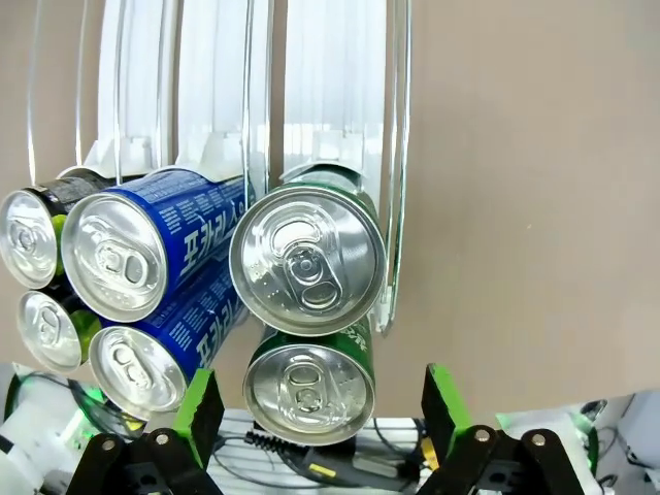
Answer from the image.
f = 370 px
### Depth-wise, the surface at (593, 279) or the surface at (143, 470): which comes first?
surface at (143, 470)

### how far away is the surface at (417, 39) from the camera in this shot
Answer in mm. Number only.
213

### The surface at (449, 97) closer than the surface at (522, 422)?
yes

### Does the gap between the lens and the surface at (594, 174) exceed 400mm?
no

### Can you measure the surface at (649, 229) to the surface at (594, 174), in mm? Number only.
87

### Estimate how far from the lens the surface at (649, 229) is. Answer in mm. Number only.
242

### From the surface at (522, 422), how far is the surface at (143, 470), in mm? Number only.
549

